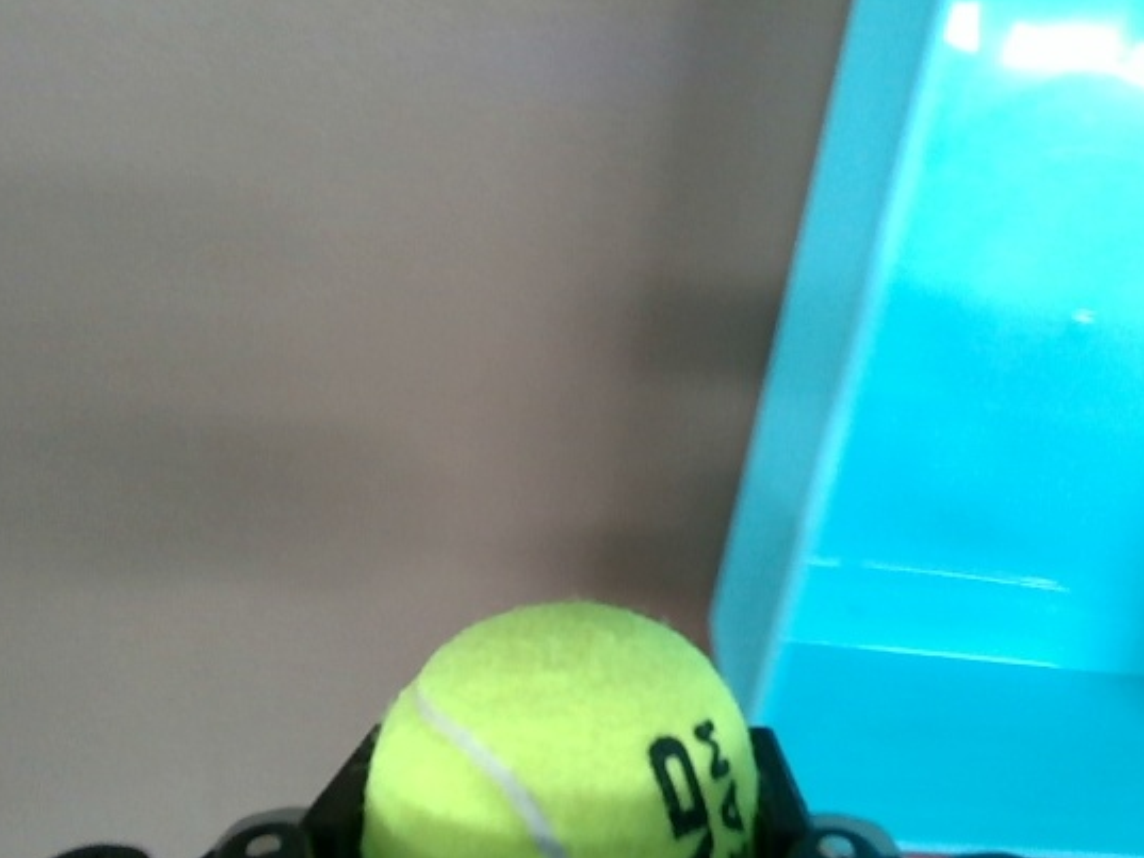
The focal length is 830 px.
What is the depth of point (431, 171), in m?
0.27
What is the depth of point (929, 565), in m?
0.34
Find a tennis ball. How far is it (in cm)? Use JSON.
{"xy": [559, 799], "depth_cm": 11.4}
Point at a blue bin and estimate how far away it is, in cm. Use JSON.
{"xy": [1015, 599], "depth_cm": 35.2}
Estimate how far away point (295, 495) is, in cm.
31.1
